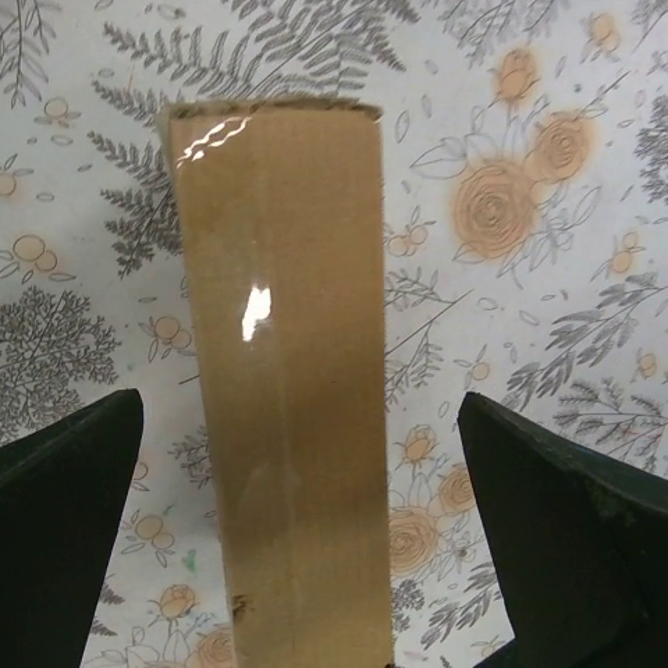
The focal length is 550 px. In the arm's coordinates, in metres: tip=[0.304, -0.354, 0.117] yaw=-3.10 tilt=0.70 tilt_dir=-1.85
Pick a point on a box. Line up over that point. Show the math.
Box: at (279, 180)
Going straight down, the gripper lands at: (301, 404)
Gap right in the image: about -0.008 m
Gap up in the image: about 0.058 m
Image right, in the arm's axes = (cos(yaw), sin(yaw)) = (cos(-3.10), sin(-3.10)) = (-0.999, -0.042)
Image up, in the arm's axes = (-sin(yaw), cos(yaw)) = (0.042, -0.999)
Move = gap right * image right + gap up * image up = -0.008 * (-0.999, -0.042) + 0.058 * (0.042, -0.999) = (0.010, -0.058) m
Goal = tip + move = (0.304, -0.354) + (0.010, -0.058) = (0.314, -0.412) m
Distance to move = sqrt(0.010^2 + (-0.058)^2) = 0.059 m
Lined up already (within 0.02 m)? 0.059 >= 0.02, so no
